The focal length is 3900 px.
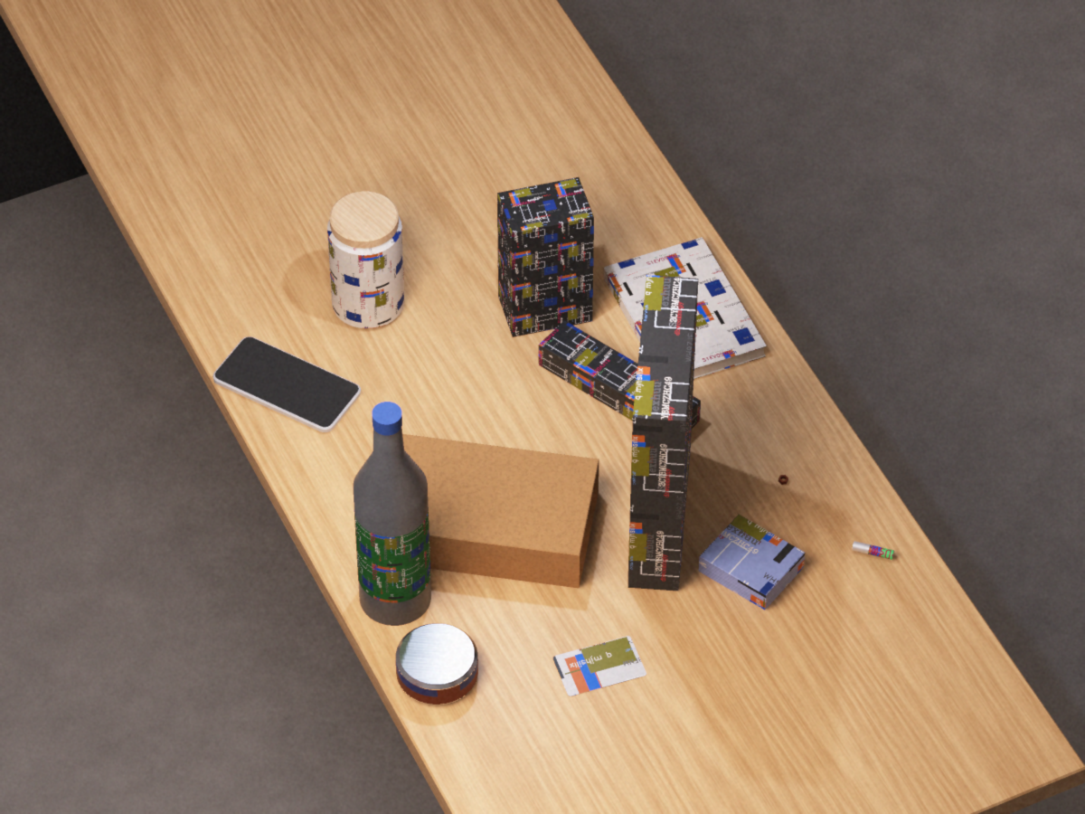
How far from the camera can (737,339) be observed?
4.318 metres

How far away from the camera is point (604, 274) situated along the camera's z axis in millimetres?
4394

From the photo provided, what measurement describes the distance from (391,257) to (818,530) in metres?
0.557

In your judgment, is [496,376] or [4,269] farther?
[4,269]

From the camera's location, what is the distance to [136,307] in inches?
210.69

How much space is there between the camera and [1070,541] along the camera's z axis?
5.091m

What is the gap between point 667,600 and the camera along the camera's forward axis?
4.107 m

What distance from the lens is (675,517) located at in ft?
13.188

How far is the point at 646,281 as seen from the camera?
4020mm

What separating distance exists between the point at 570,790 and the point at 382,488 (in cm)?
36.0

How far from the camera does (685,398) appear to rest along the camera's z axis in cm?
391.9

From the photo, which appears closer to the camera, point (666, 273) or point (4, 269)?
point (666, 273)

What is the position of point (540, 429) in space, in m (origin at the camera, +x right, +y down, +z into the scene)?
(-0.002, 0.024, 4.258)

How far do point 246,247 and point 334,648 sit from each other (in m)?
0.737

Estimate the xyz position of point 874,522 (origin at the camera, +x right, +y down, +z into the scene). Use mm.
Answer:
(356, 123, 4175)

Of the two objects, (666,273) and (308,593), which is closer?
(666,273)

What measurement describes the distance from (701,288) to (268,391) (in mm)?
498
